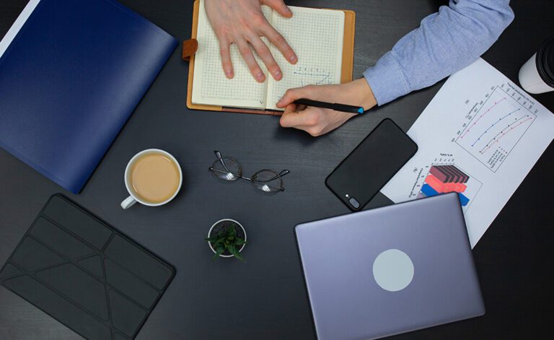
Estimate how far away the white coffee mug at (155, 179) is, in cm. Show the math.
Edge pixels: (124, 179), (183, 179)
Actual span parallel to the image plane ≈ 12.1 cm
Apparent span = 183 - 124 = 59 px
Focal length ≈ 420 px
Distance = focal length × actual span / apparent span = 420 × 12.1 / 59 = 86.1 cm
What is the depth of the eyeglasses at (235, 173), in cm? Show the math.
Edge pixels: (208, 167), (284, 189)
Actual span parallel to the image plane ≈ 17.4 cm
Apparent span = √((284 - 208)² + (189 - 167)²) = 79 px
Distance = focal length × actual span / apparent span = 420 × 17.4 / 79 = 92.5 cm
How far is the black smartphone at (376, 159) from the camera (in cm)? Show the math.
Edge pixels: (404, 131), (338, 199)
Actual span parallel to the image plane ≈ 20.8 cm
Apparent span = √((404 - 338)² + (199 - 131)²) = 95 px
Distance = focal length × actual span / apparent span = 420 × 20.8 / 95 = 92.0 cm
